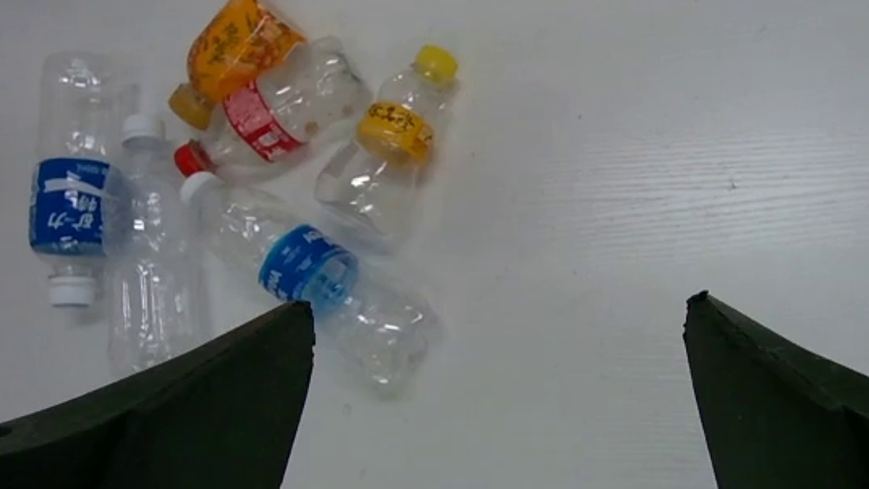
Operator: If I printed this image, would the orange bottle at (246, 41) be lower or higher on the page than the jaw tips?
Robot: higher
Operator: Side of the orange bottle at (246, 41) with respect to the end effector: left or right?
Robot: left
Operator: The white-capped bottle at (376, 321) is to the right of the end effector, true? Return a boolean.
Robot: false
